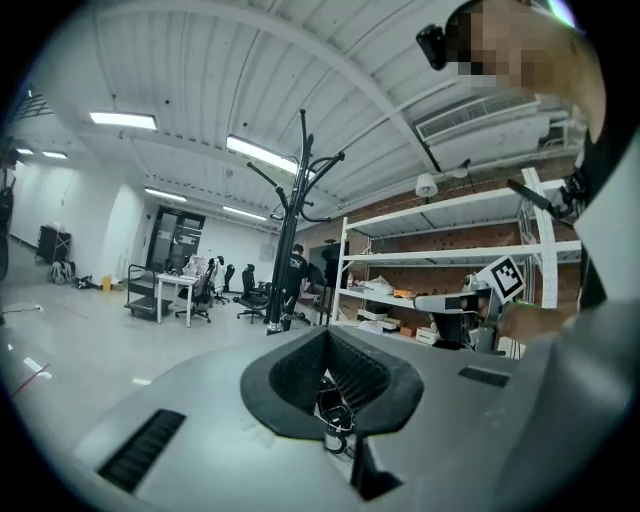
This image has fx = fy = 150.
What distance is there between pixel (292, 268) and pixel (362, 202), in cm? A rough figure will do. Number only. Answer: 171
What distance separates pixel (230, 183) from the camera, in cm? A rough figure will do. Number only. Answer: 293
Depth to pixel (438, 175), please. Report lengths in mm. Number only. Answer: 1502
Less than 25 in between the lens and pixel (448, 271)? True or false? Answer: false
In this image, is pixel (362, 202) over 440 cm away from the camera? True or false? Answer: false
